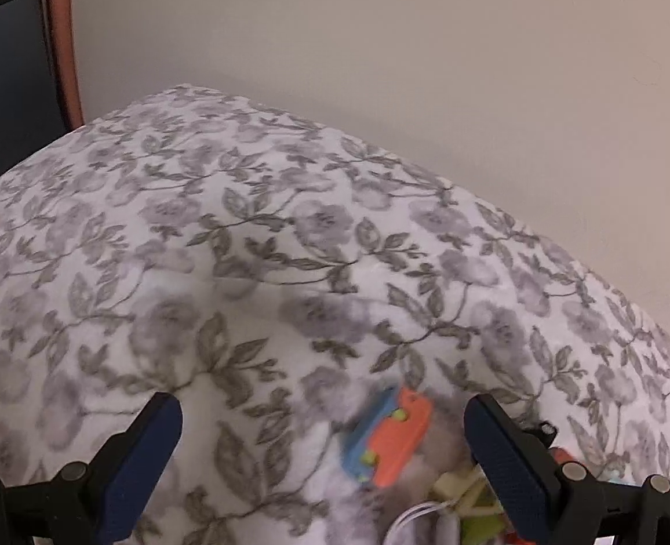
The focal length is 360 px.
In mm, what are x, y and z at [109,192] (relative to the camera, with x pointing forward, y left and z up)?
(371, 278, 105)

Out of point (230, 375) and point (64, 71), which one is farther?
point (64, 71)

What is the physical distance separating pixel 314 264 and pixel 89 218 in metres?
0.27

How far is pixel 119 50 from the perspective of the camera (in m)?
0.75

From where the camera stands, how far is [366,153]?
482 mm

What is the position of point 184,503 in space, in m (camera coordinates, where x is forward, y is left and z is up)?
(0.178, 0.096, -0.147)

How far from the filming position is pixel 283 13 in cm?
46.7

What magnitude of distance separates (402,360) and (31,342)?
328 millimetres

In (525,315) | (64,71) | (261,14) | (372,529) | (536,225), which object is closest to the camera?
(372,529)

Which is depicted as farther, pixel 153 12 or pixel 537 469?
pixel 153 12

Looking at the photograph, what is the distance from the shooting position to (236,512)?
18.2cm

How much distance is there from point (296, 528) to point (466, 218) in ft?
1.22

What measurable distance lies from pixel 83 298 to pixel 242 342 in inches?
6.44

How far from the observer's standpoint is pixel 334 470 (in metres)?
0.21

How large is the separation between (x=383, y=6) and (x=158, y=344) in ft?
1.60

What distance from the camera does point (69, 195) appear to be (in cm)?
36.3

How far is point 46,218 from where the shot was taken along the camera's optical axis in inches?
13.05

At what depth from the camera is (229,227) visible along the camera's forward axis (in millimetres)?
350

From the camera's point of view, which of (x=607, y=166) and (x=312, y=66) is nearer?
(x=607, y=166)

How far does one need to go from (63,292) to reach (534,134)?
0.55 metres

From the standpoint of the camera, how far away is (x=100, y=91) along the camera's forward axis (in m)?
0.93

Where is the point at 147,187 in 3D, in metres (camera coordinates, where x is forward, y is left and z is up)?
(0.383, 0.226, 0.107)

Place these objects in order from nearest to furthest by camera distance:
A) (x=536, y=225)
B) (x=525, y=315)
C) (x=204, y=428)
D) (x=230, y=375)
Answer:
(x=204, y=428) → (x=230, y=375) → (x=525, y=315) → (x=536, y=225)
